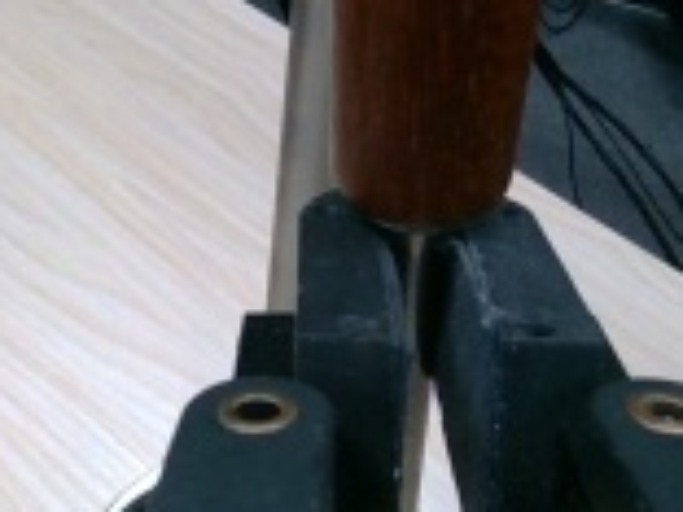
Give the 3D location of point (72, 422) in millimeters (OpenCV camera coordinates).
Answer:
(-116, 71, 411)

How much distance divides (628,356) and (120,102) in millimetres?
323

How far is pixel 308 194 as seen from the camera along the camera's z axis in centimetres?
19.9

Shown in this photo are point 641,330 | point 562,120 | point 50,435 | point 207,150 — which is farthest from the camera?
point 562,120

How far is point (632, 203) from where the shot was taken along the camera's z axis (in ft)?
5.724

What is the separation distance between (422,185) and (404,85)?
1.1 cm

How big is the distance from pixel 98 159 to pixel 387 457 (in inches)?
18.80

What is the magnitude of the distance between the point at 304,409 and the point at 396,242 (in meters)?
0.028

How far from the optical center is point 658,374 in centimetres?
47.2

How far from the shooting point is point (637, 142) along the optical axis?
6.060 feet

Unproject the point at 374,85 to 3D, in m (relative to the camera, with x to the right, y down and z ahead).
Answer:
(0.003, -0.016, 0.088)

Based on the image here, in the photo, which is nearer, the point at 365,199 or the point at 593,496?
the point at 593,496

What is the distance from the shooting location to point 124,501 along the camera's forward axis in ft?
1.262

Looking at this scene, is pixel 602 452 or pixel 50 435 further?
pixel 50 435

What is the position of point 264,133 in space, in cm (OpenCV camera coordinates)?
(-4.6, -7.3, 56.5)

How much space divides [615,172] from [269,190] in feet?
4.492

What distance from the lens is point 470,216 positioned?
0.311ft

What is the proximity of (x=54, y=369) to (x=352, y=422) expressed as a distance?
1.233ft

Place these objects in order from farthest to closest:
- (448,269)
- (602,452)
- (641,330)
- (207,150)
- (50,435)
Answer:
(207,150)
(641,330)
(50,435)
(448,269)
(602,452)

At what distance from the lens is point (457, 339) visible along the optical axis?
90 millimetres

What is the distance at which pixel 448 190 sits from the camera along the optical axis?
92 millimetres

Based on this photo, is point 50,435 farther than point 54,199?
No

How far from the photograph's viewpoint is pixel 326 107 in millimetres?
183
